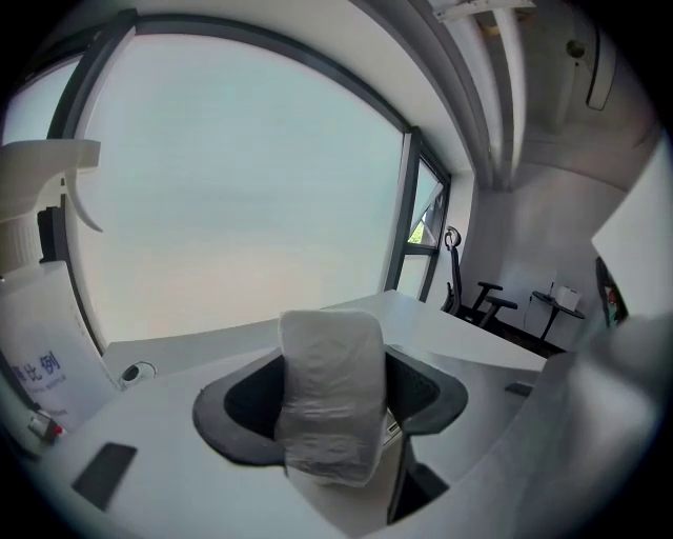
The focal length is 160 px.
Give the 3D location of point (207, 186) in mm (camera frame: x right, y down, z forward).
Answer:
(-411, -271, 401)

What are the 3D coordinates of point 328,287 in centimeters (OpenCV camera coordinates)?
(-2.6, 10.1, 85.8)

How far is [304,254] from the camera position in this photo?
708mm

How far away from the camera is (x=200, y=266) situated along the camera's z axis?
458 millimetres

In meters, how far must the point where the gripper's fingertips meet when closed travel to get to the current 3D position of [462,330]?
0.44

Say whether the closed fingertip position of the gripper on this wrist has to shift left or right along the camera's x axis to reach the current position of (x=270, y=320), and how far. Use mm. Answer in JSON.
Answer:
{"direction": "left", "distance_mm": 145}

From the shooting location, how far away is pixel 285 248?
644 mm

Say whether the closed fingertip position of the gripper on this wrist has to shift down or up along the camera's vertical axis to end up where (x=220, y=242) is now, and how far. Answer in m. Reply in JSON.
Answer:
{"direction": "up", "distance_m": 0.148}

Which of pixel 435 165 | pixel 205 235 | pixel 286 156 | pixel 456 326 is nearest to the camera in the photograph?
pixel 456 326

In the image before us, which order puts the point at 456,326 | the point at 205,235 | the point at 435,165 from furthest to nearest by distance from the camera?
the point at 435,165, the point at 205,235, the point at 456,326

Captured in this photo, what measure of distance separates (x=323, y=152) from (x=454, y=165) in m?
1.36

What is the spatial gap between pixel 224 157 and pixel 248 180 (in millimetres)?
117

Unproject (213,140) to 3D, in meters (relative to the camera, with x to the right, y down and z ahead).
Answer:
(-0.393, -0.425, 0.357)

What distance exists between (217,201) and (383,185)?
2.893 feet

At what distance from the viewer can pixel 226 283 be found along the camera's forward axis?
1.747ft

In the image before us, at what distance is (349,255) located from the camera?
0.88m

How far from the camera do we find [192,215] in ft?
1.31

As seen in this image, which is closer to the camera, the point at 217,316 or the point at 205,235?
the point at 205,235

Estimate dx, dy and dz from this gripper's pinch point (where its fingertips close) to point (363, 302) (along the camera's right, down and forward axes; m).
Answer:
(0.081, 0.045, 0.348)

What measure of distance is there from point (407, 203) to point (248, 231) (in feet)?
3.09

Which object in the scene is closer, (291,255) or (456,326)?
(456,326)

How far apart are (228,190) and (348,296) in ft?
2.71

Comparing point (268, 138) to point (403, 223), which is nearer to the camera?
point (268, 138)

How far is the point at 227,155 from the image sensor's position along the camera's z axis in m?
0.40

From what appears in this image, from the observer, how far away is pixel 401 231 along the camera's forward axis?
997 millimetres

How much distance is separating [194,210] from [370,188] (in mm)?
843

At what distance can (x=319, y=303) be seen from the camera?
85.1cm
